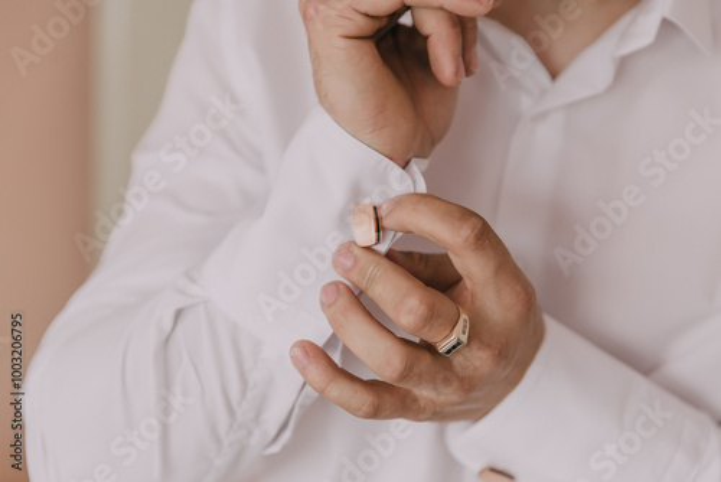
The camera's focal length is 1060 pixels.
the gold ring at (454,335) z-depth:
45.1 centimeters
